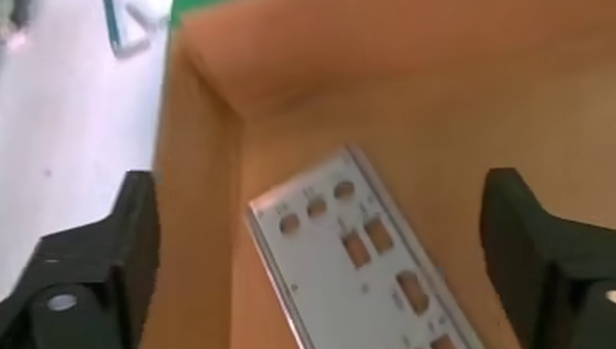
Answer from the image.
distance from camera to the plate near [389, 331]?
Around 22.3 centimeters.
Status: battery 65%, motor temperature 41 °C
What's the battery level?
The battery level is 65%.
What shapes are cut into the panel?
Round and rectangular holes
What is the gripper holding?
The gripper isn't holding anything.
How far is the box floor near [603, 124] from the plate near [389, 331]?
Around 9.3 centimeters.
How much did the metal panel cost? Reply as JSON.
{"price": null, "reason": "can't tell from the photo"}
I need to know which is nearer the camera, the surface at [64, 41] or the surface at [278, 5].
The surface at [278, 5].
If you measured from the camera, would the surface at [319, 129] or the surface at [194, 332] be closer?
The surface at [194, 332].
